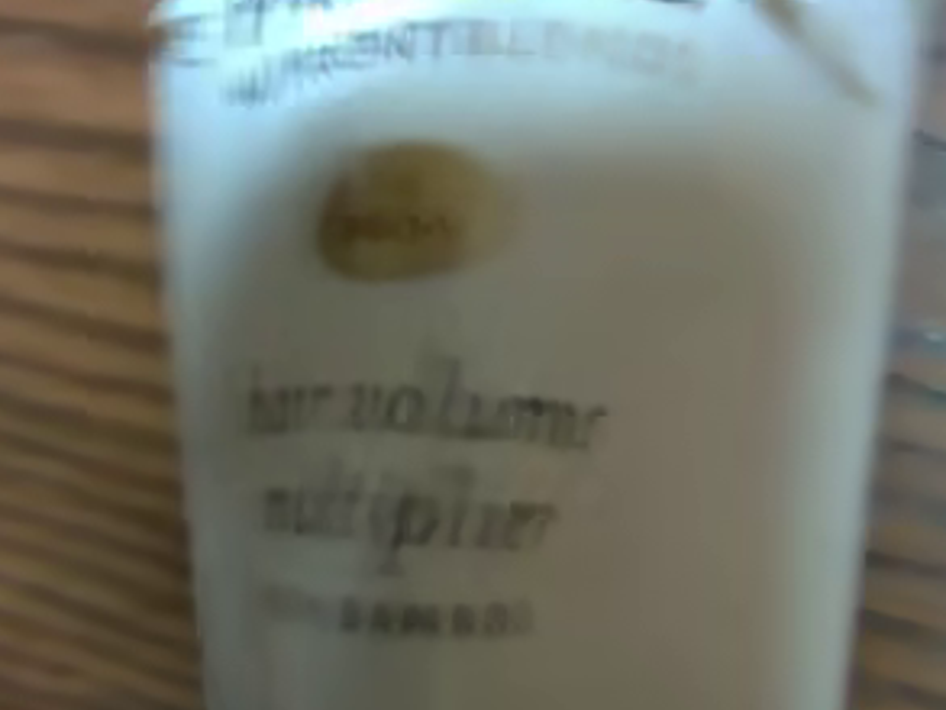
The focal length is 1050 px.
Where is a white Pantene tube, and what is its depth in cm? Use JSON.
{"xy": [534, 111], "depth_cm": 6.8}
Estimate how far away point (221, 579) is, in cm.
8.3
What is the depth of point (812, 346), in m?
0.079
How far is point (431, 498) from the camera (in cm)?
7.1
